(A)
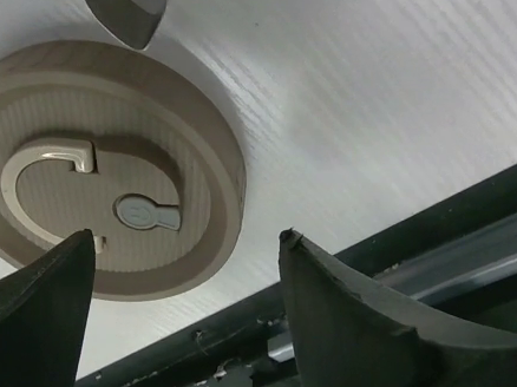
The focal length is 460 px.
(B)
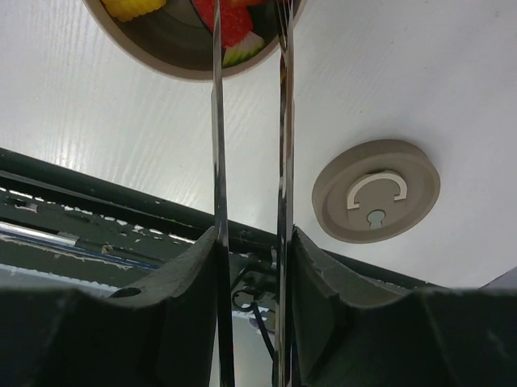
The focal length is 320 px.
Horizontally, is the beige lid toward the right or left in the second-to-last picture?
left

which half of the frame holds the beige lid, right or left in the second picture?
right

